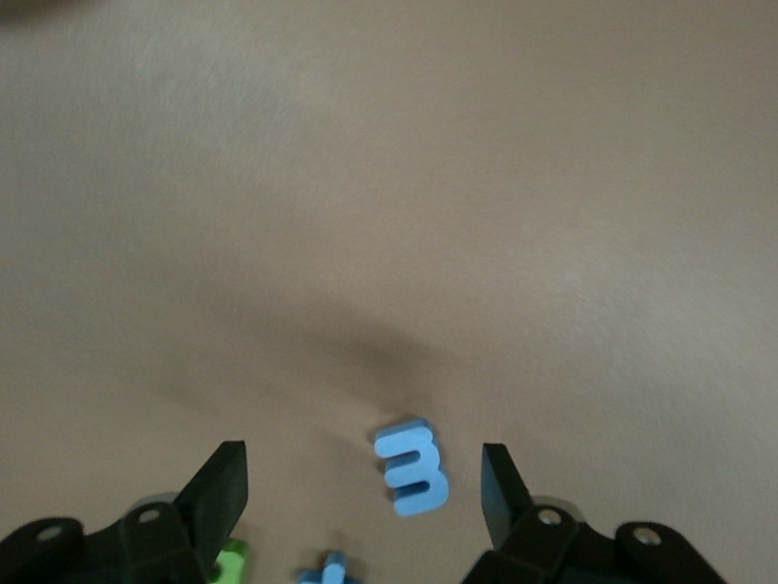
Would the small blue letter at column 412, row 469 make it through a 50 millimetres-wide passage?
yes
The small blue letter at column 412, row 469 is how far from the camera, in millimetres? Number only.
192
